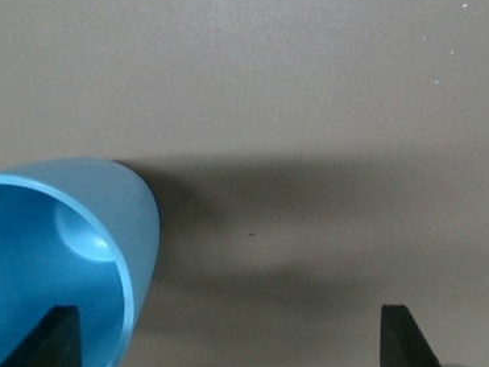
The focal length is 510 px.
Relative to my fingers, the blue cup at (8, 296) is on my left.
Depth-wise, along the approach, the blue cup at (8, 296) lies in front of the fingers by 4.2 centimetres.
